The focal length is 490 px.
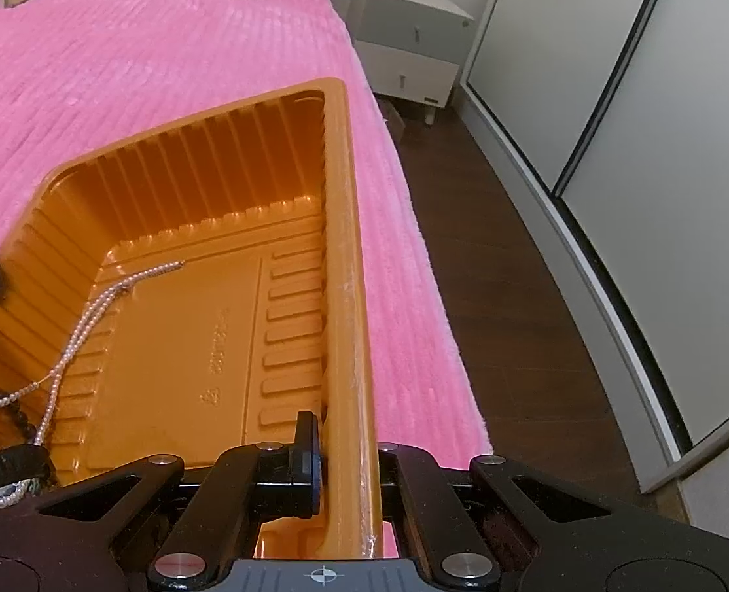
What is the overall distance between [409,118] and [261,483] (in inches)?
74.08

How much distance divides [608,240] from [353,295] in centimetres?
126.4

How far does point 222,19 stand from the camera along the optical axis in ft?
2.309

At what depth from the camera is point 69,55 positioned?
0.512m

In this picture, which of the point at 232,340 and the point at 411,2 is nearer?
the point at 232,340

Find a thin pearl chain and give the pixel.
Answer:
(89, 326)

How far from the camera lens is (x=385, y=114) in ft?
5.559

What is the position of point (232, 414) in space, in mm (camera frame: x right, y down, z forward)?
(-55, 50, 195)

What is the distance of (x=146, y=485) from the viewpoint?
0.071m

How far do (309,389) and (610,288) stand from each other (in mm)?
1185

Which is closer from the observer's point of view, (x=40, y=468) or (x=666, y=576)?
(x=666, y=576)

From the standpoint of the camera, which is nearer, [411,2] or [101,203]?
[101,203]

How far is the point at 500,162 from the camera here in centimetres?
165.5

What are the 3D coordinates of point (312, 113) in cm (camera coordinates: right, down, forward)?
(-2.9, -10.5, 26.6)

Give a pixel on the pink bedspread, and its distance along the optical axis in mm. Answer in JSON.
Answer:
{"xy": [128, 84], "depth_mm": 480}

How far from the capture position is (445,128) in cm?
183.5

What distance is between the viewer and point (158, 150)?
0.275 meters

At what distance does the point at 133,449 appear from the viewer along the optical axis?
0.608 ft

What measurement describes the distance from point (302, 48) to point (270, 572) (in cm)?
74.5
